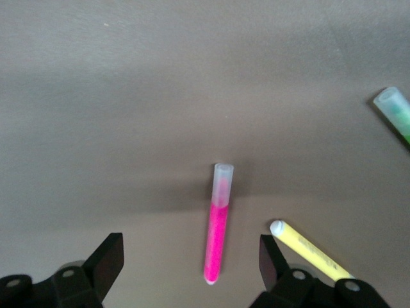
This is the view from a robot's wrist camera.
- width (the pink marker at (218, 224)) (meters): 0.017
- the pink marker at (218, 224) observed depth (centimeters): 22.5
